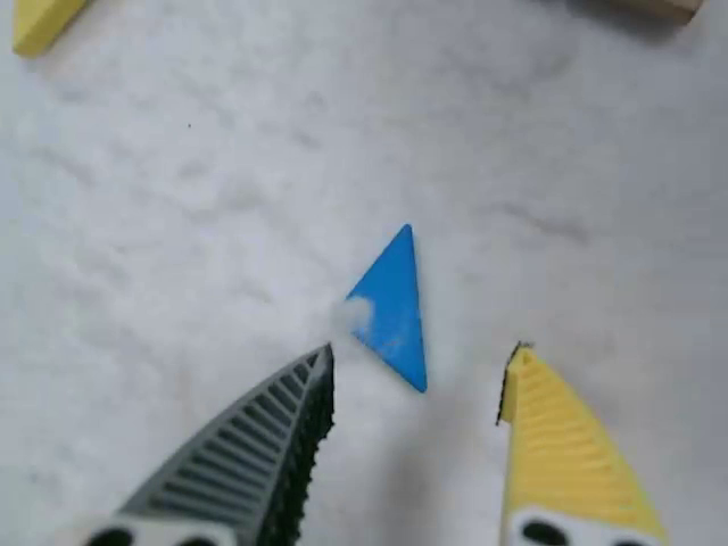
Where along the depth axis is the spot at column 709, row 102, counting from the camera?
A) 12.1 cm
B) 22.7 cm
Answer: A
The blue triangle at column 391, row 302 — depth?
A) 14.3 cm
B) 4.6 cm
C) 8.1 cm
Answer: A
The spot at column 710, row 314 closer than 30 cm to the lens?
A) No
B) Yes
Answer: B
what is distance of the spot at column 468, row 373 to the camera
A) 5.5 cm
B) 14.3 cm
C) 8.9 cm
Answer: B
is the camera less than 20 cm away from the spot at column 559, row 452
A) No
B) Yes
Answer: B
